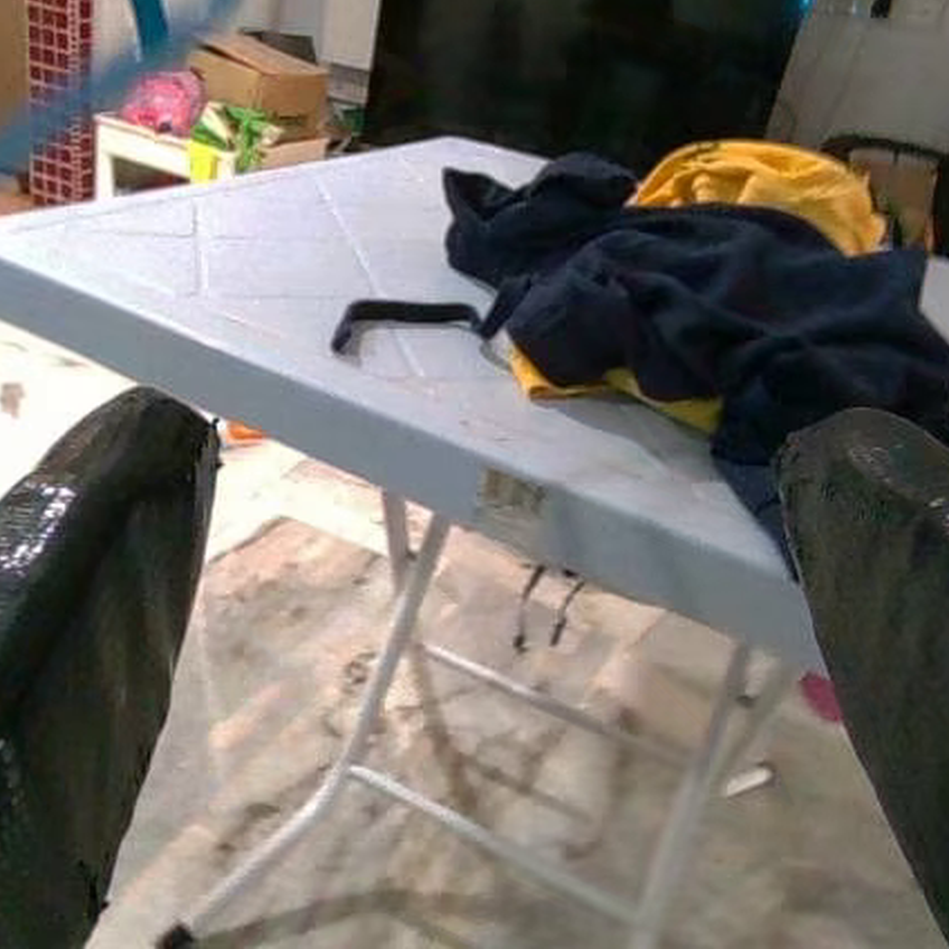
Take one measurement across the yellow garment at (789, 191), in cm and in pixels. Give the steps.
Real size ≈ 15.7 cm
Endpoints: (659, 161), (881, 213)
Size in the image = √((881 − 659)² + (213 − 161)²) = 228 px
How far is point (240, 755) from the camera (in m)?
1.10
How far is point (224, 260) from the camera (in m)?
0.55
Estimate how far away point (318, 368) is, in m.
0.43
